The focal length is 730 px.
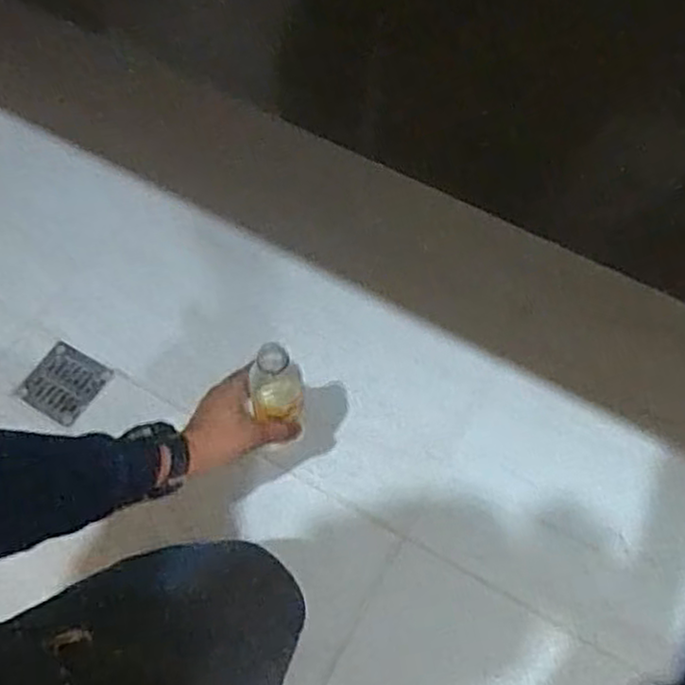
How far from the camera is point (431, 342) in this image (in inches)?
43.04

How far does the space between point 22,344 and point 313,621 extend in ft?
1.88

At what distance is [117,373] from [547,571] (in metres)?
0.64

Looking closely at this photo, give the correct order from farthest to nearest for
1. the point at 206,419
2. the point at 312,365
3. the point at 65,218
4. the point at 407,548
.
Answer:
the point at 65,218 → the point at 312,365 → the point at 407,548 → the point at 206,419

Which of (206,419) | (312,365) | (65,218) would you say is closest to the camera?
(206,419)

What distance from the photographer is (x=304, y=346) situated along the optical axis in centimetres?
105.7

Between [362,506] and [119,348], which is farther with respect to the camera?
[119,348]

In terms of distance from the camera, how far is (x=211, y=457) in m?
0.72

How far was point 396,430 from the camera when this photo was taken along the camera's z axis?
1011mm

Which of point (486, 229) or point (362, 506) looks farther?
point (486, 229)

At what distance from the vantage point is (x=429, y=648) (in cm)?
86.4

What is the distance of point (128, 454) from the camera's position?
2.090 ft

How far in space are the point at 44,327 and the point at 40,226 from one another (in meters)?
0.20

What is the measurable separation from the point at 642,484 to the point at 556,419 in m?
0.14

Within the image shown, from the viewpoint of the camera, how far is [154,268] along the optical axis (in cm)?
114.3

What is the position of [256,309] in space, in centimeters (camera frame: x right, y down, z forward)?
(-12.6, -4.8, 107.7)

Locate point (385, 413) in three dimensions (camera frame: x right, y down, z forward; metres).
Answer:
(0.061, 0.100, 1.026)

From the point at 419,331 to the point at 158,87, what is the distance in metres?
0.58

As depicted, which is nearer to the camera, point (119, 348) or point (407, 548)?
point (407, 548)

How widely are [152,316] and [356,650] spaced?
1.815ft

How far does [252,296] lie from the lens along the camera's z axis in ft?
3.58

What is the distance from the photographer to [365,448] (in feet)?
3.25

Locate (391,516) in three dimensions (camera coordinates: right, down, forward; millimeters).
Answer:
(63, 224, 936)
